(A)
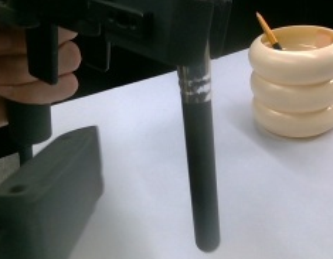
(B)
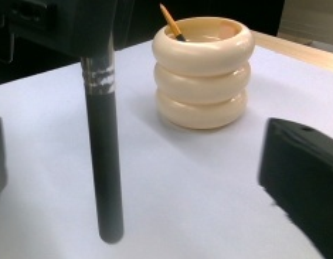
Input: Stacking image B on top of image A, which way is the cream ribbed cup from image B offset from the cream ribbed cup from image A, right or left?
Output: Left
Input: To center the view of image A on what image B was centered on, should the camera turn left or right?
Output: Right
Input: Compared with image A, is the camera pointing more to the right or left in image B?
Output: Right
